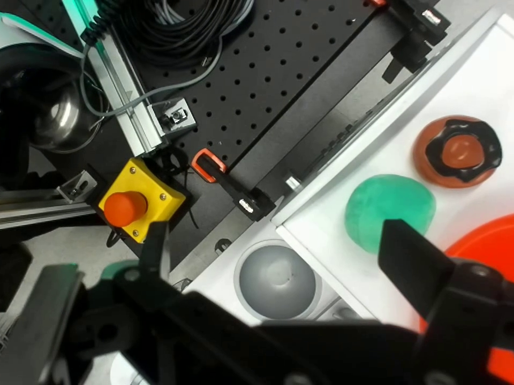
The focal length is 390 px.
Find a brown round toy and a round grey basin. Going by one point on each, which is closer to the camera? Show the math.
Brown round toy: at (456, 147), depth ≈ 30.8 cm
Round grey basin: at (276, 279), depth ≈ 78.6 cm
Depths: 30.8 < 78.6
Closer: brown round toy
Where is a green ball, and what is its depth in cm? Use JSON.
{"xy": [390, 197], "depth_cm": 29.4}
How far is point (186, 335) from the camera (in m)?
0.086
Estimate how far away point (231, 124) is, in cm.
47.4
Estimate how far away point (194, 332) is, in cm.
8.5
